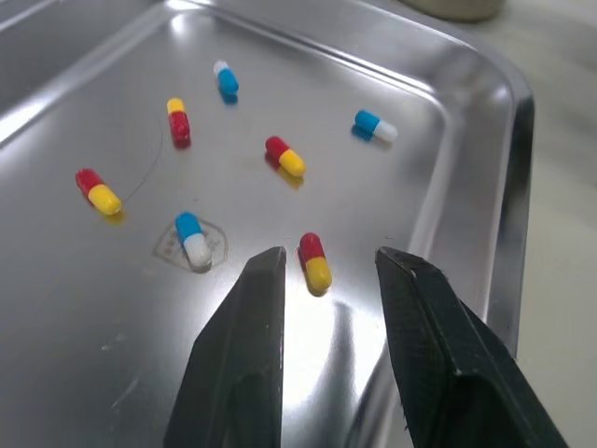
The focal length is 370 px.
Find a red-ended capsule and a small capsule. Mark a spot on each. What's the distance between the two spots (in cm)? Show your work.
Red-ended capsule: pixel (312, 251), depth ≈ 12.3 cm
Small capsule: pixel (278, 149), depth ≈ 14.5 cm
Offset in the image plane ≈ 4.0 cm
Depth offset = 14.5 − 12.3 = 2.2 cm
Distance = √(offset in the image plane² + depth offset²) = √(4.0² + 2.2²) = 4.6 cm
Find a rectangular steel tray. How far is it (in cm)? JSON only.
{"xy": [150, 51], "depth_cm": 17.5}
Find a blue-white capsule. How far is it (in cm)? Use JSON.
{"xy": [193, 242], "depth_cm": 11.9}
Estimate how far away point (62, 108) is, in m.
0.148
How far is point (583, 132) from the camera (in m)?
0.195
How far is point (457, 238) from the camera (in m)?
0.130
